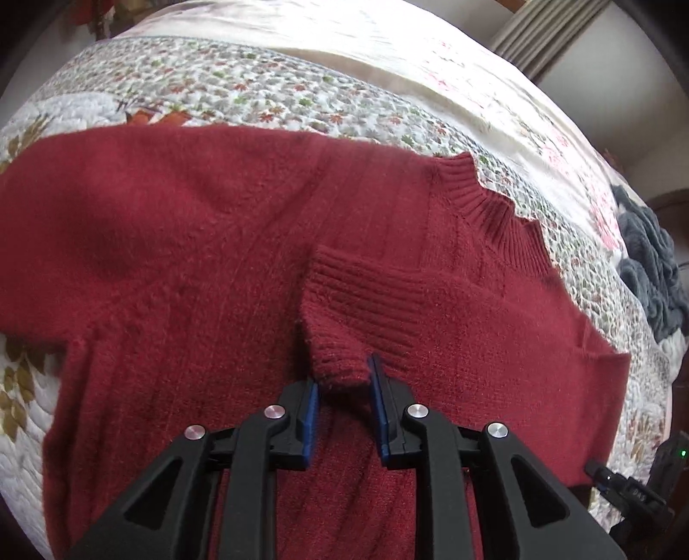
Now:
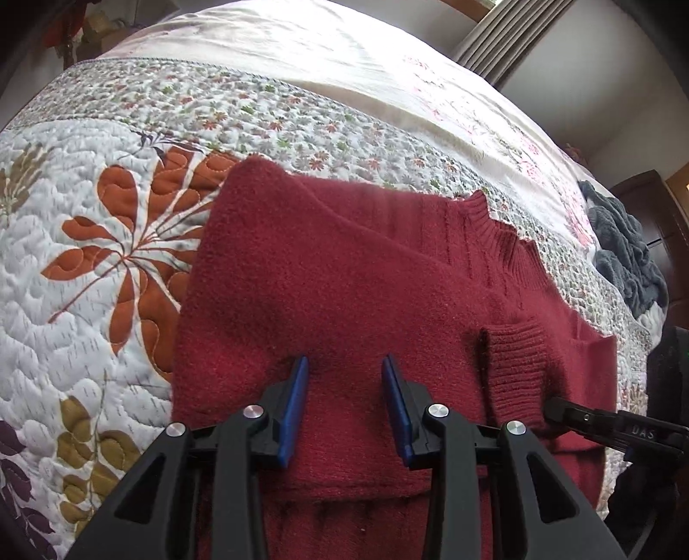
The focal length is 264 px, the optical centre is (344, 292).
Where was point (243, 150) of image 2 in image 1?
[200, 108]
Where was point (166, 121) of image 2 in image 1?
[144, 89]
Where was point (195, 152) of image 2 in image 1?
[156, 113]
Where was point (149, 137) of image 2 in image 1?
[125, 103]
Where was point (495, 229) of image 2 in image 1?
[483, 196]
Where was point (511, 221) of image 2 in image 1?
[512, 197]
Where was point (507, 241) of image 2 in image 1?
[495, 210]
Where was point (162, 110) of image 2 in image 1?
[145, 80]
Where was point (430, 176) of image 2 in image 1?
[404, 132]
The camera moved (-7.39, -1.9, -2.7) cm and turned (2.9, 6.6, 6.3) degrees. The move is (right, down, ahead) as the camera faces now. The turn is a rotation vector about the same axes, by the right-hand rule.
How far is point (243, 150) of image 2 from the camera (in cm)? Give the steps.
Match in image 1: (200, 108)
Lens distortion: too large to triangulate
Estimated depth ≈ 17.2 cm
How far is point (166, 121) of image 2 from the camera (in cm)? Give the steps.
Match in image 1: (144, 89)
Lens distortion: too large to triangulate
Estimated depth ≈ 14.6 cm
